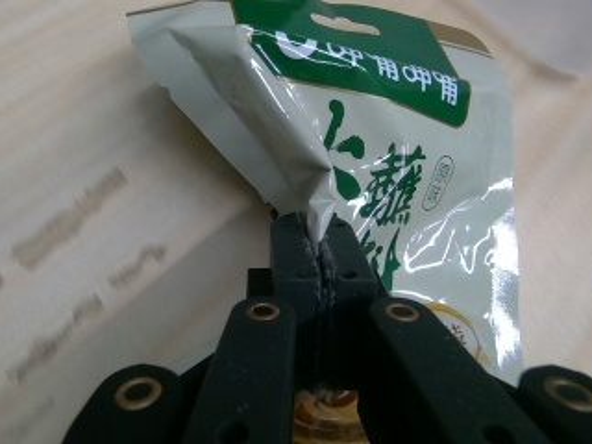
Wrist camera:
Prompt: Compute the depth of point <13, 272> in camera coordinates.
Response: About 107 millimetres.

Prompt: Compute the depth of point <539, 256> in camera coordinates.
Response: About 146 millimetres.

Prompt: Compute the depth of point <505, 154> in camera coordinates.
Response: About 115 millimetres.

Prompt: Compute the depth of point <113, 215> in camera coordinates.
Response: About 118 millimetres.

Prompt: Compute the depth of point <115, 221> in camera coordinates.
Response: About 117 millimetres.

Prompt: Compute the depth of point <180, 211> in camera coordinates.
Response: About 122 millimetres.

